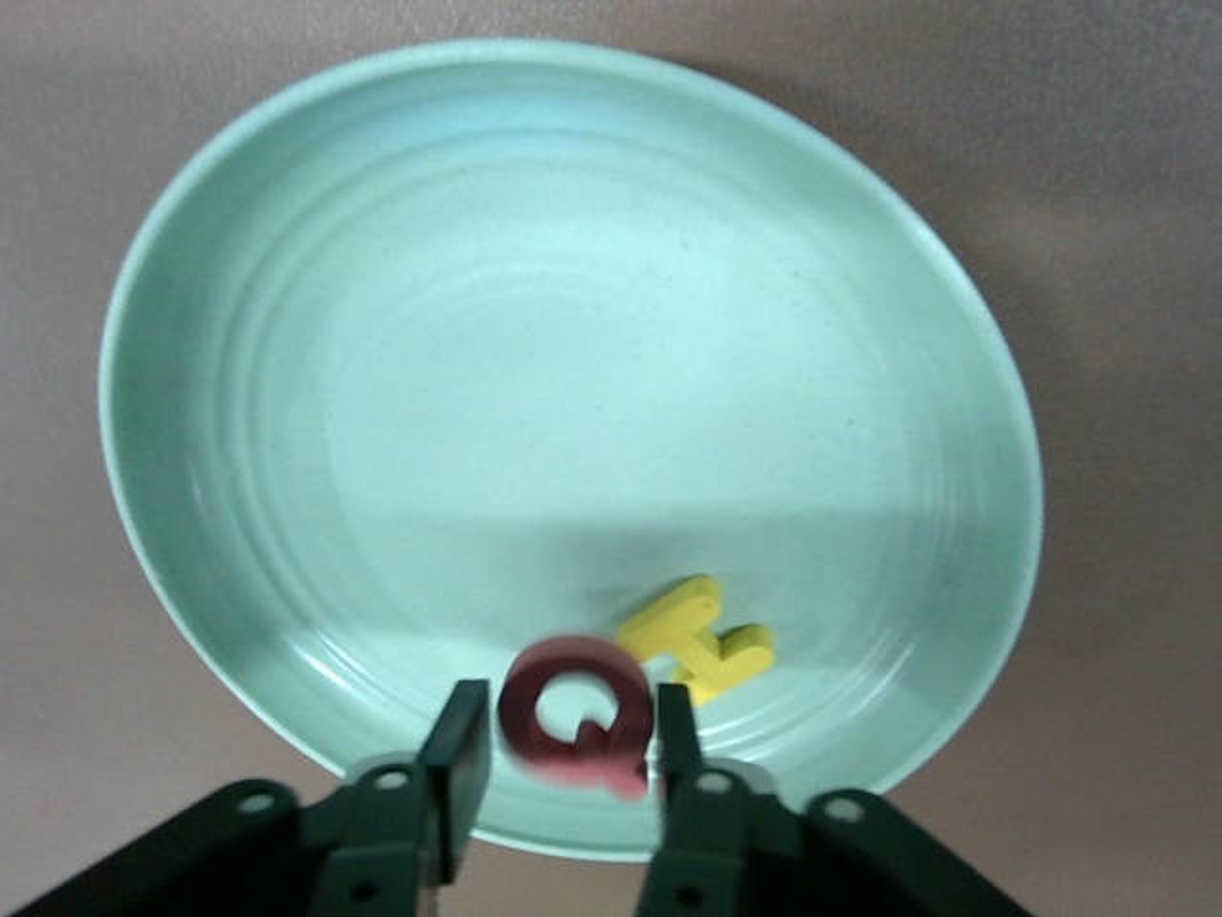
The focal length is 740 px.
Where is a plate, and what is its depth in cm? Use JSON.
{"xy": [503, 339], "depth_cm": 15.7}
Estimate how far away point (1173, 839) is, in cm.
20.2
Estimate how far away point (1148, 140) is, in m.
0.127
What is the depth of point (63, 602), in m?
0.227
